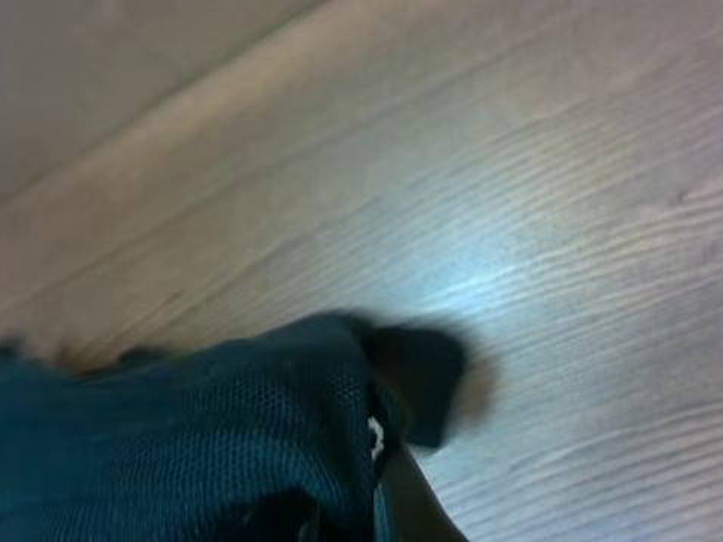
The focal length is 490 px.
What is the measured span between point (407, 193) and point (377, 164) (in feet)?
0.156

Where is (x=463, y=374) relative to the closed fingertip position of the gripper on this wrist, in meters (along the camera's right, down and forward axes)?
(0.098, 0.062, 0.366)

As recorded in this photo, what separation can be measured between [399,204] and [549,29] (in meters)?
0.228

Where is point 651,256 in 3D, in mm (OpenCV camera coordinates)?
(251, -12, 428)

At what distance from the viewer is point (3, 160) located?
0.623 m

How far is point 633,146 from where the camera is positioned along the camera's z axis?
44.7cm

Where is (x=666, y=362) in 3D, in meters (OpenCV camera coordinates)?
(0.254, 0.076, 0.412)

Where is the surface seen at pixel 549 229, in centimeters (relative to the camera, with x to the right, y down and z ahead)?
(17.4, -3.9, 45.8)

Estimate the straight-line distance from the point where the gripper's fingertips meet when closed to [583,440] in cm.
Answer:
39.5

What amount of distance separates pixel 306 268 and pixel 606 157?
1.020ft

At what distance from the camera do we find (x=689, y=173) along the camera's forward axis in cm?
43.0

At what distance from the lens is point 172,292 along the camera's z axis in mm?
576

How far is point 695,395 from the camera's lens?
0.402 metres

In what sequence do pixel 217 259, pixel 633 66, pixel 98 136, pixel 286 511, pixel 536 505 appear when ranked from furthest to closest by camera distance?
1. pixel 98 136
2. pixel 217 259
3. pixel 633 66
4. pixel 536 505
5. pixel 286 511

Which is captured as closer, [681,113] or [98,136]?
[681,113]

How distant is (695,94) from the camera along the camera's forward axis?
0.439 metres

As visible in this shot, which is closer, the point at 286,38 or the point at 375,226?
the point at 375,226

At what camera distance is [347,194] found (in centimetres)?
52.7

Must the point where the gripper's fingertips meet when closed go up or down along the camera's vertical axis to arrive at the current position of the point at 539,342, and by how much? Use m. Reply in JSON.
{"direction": "down", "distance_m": 0.030}

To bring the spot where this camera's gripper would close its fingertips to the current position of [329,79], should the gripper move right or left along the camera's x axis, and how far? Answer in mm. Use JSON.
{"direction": "left", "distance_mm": 34}

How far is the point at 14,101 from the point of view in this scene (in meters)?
0.546

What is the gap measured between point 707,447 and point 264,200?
1.555 ft

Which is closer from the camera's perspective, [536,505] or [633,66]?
[536,505]

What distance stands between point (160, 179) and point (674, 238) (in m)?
0.562

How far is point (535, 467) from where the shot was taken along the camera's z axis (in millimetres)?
430

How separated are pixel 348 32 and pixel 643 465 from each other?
0.523 meters

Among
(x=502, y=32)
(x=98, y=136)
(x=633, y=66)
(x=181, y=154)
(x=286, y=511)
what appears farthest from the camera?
(x=98, y=136)
